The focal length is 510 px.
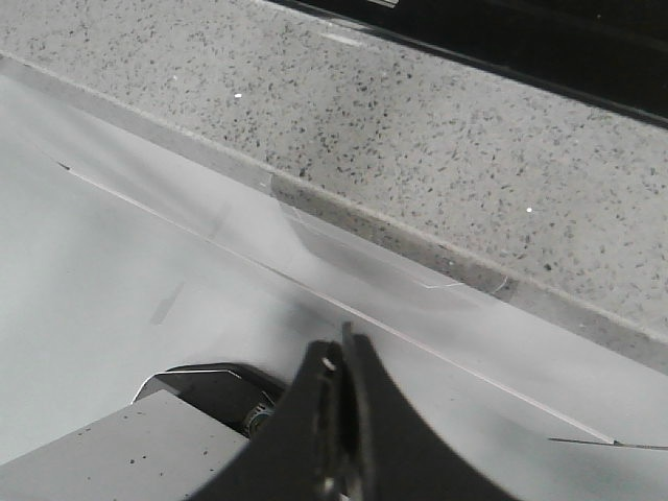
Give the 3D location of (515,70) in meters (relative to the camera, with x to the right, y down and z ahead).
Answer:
(0.083, -0.076, 0.234)

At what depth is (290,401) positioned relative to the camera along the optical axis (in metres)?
0.086

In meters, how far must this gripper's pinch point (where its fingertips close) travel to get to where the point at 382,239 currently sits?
0.117

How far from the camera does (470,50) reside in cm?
24.1

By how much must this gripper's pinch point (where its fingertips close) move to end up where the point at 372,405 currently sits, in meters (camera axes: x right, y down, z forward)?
(0.004, -0.005, -0.033)

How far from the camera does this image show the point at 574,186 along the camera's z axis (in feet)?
0.707

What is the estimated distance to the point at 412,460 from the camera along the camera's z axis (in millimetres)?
69

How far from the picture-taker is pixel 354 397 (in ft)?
0.290

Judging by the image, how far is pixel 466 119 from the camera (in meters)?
0.234

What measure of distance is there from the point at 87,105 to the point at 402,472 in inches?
10.89

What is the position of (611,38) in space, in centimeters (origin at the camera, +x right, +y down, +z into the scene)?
(12.5, -8.9, 23.1)

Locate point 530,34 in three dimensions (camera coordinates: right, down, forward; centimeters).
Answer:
(9.2, -9.3, 23.8)

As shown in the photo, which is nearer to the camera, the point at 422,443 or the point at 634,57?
the point at 422,443

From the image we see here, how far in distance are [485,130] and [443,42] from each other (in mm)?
50

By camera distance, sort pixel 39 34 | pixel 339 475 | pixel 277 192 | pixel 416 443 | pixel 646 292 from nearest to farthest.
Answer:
pixel 416 443, pixel 339 475, pixel 646 292, pixel 277 192, pixel 39 34

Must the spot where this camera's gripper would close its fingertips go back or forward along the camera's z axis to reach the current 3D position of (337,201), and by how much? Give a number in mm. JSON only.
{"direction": "forward", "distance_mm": 113}

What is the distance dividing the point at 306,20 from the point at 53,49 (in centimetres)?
14.2

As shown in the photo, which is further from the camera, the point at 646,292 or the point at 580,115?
the point at 580,115

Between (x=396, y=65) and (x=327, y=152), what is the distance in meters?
0.057

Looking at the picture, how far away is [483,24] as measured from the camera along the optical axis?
244mm

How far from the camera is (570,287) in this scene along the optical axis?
0.654 feet

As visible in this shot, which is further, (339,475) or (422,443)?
(339,475)

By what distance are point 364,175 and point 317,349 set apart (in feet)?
0.445

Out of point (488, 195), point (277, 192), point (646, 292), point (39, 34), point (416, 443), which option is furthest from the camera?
point (39, 34)

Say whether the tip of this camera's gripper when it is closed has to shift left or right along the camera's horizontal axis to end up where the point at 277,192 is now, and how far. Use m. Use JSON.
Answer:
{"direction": "left", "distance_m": 0.029}

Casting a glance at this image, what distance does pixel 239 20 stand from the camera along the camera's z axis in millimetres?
274

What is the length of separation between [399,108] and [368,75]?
24mm
